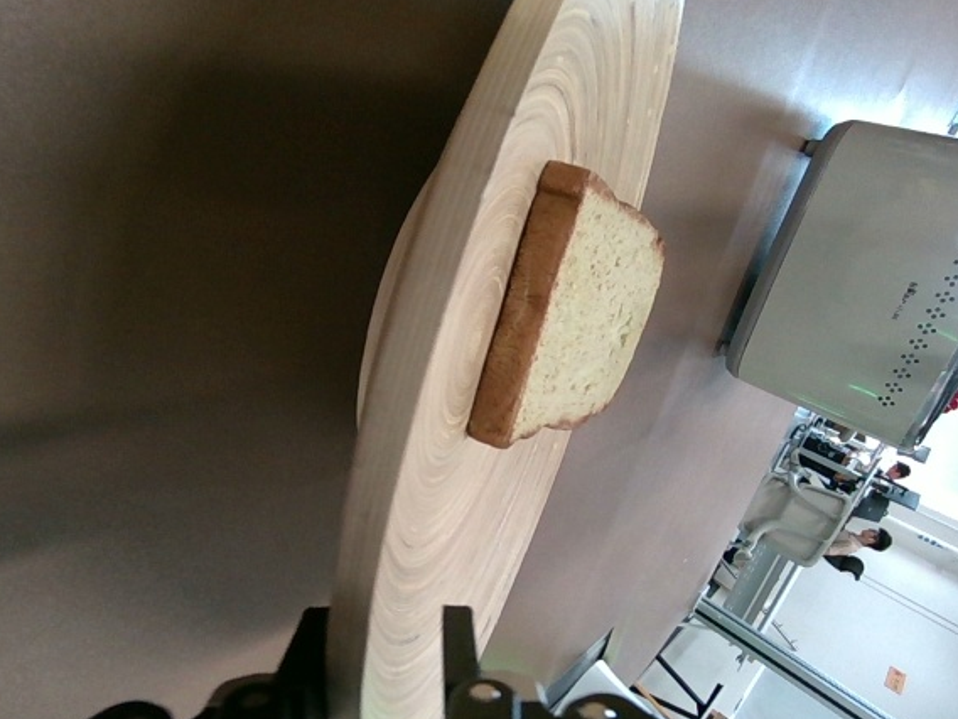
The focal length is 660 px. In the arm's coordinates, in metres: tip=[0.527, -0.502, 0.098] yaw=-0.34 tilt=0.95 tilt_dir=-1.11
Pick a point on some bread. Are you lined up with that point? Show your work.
Bread: at (586, 272)
Where the gripper would land, going straight down: (389, 643)
Gap right in the image: about 0.095 m
Gap up in the image: about 0.060 m
Image right, in the arm's axes = (cos(yaw), sin(yaw)) = (cos(-0.34), sin(-0.34)) = (0.943, -0.333)
Image up, in the arm's axes = (-sin(yaw), cos(yaw)) = (0.333, 0.943)
Move = gap right * image right + gap up * image up = 0.095 * (0.943, -0.333) + 0.060 * (0.333, 0.943) = (0.110, 0.025) m
Target = tip + move = (0.527, -0.502) + (0.110, 0.025) = (0.637, -0.477) m
Distance to move = sqrt(0.110^2 + 0.025^2) = 0.113 m
Lined up (within 0.02 m)? 0.113 >= 0.02, so no
